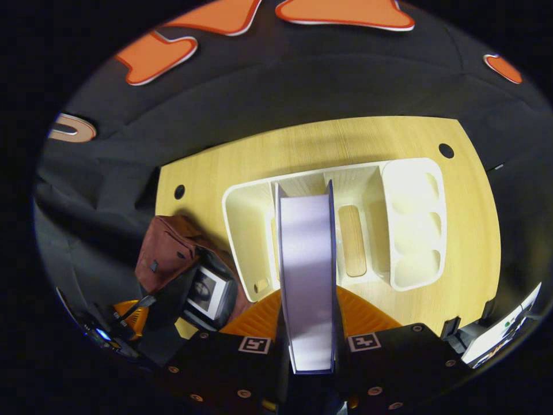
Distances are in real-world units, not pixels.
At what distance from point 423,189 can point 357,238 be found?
20.8 cm

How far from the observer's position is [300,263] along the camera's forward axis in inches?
4.07

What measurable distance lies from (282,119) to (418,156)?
36.8cm

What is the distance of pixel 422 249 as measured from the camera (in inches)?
7.98

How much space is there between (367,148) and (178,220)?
1.807ft

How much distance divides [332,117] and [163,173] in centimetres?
65.4

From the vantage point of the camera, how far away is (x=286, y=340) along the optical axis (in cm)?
7.1

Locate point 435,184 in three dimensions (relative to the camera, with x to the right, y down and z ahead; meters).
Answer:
(0.223, -0.040, 0.191)

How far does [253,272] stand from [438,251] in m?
0.326

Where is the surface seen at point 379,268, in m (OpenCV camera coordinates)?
(0.205, 0.140, 0.313)

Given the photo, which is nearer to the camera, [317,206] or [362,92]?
[317,206]

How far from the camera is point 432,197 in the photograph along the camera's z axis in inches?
7.66

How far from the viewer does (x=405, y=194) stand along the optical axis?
21.4cm

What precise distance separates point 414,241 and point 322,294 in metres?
0.203

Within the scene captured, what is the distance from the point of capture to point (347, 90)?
0.259 metres

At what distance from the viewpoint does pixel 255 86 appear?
245 mm

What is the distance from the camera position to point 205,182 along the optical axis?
553mm

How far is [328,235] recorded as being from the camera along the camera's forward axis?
10.4 centimetres

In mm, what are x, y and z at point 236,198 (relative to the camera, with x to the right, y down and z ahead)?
(-69, -17, 311)

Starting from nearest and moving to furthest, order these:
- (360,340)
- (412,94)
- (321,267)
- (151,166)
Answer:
(360,340) < (321,267) < (412,94) < (151,166)

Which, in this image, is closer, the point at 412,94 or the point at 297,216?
the point at 297,216

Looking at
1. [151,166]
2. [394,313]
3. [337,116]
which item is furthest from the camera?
[151,166]

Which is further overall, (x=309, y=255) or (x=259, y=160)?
(x=259, y=160)
